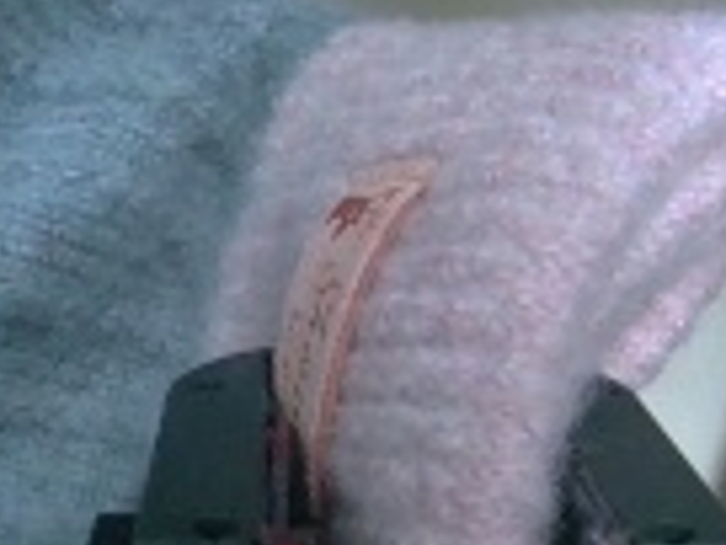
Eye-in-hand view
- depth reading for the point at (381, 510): 8.6 centimetres
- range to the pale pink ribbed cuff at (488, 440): 8.5 centimetres
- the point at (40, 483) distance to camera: 10.6 centimetres
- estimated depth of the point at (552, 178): 9.4 centimetres
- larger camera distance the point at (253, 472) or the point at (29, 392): the point at (29, 392)
